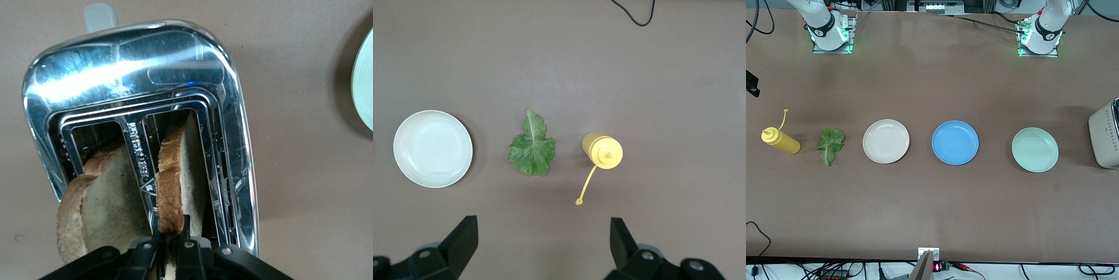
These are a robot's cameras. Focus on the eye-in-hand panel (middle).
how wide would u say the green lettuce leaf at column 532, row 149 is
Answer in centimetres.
11 cm.
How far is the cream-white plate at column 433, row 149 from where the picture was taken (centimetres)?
58 cm.
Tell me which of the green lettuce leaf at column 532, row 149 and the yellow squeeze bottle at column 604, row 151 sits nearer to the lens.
The yellow squeeze bottle.
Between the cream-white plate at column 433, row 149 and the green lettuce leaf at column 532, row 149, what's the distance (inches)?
10 in.
